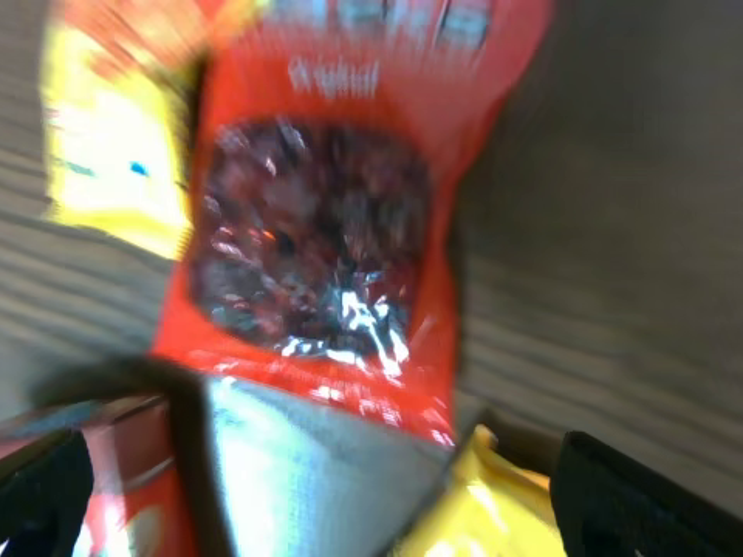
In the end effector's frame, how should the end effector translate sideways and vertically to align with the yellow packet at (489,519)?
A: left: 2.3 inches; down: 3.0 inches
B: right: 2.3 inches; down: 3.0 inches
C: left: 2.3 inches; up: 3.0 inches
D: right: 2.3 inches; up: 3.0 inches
B
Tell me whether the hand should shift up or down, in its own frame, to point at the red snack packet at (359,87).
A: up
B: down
A
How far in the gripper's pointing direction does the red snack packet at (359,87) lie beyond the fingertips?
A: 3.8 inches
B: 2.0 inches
A
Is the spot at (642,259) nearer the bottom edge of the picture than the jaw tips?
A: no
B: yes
A
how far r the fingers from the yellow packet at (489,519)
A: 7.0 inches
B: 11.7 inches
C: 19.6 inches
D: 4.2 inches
D
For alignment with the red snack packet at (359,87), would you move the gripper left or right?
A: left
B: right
B
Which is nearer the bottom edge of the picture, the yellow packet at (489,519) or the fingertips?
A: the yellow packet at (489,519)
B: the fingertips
A
